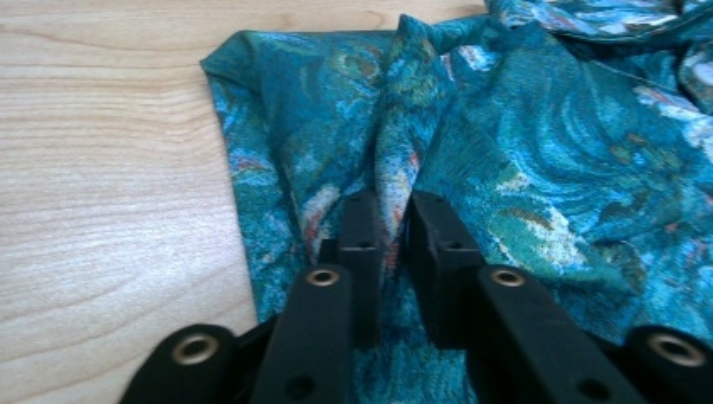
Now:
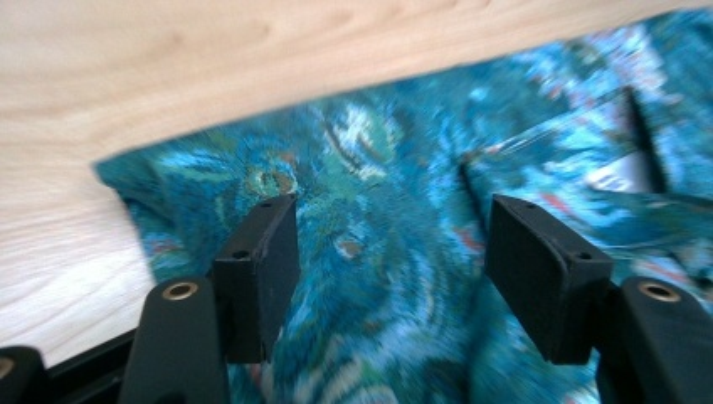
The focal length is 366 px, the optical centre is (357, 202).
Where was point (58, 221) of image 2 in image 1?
[146, 211]
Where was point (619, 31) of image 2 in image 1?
out of view
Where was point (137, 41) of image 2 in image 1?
[247, 19]
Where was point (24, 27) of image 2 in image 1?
out of view
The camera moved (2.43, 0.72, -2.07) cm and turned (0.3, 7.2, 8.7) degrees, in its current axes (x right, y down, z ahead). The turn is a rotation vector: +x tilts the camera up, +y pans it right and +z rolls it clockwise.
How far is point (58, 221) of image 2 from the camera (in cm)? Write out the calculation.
Match in image 1: (146, 211)
Lens distortion: small
Without the rotation = (146, 211) rotated by (-0.3, -7.2, -8.7) degrees = (84, 252)
Disparity in y = 252 - 221 = 31 px
Pixels from centre = 252 - 202 = 50 px
Depth = (focal length * move down - pixels from centre * move ahead) / disparity = (366 * 0.72 - 50 * (-2.07)) / 31 = (263.52 - (-103.5)) / 31 = 367.02 / 31 = 11.8 cm
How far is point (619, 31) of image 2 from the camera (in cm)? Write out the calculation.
Match in image 1: out of view, so can't triangulate
Depth ≈ 24.7 cm
